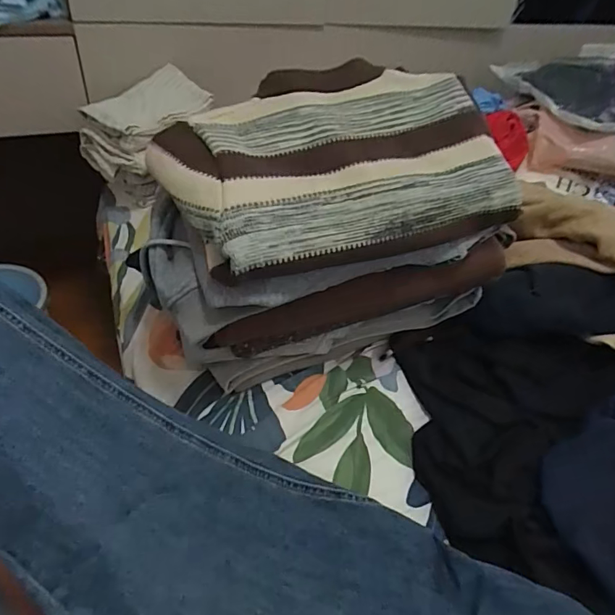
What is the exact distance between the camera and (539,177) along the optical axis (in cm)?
93.0

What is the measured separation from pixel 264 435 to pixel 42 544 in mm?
295

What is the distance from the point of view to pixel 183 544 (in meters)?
0.412

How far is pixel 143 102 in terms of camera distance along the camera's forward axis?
0.950 meters

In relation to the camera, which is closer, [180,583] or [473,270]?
[180,583]

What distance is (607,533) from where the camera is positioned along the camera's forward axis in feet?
1.623

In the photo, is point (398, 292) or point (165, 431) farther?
point (398, 292)

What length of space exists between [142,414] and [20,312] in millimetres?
139

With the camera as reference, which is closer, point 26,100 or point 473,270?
point 473,270

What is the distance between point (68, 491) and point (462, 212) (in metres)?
0.466

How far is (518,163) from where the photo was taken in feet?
3.180

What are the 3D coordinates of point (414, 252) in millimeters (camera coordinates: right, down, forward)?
(123, -64, 545)

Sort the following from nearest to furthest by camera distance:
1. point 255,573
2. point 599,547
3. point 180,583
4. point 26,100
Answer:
point 180,583, point 255,573, point 599,547, point 26,100

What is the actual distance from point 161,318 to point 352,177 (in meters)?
0.385

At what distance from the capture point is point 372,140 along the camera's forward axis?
56.1cm

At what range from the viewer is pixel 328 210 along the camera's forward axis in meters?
0.490

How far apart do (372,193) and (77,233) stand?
834 millimetres

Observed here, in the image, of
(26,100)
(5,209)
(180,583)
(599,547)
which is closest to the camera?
(180,583)

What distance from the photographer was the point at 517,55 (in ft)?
4.092

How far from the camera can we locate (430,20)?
1.066 meters

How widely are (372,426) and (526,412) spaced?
0.205m

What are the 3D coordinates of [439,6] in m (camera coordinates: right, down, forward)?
(0.282, -0.645, 1.013)

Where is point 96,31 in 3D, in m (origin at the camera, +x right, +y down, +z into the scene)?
(-0.410, -0.536, 0.919)
